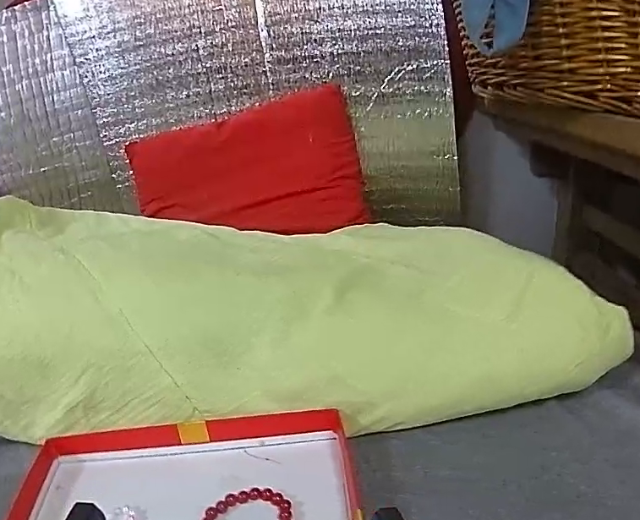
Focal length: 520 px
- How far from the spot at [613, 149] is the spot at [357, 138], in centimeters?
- approx 50.3 centimeters
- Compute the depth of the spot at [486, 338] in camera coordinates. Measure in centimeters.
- 41.9 centimeters or so.
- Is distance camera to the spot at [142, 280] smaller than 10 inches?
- nope
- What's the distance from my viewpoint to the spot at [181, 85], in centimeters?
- About 92.0 centimeters from the camera.
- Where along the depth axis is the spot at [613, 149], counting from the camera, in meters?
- Looks like 0.559 meters.
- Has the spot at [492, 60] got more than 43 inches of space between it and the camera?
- nope
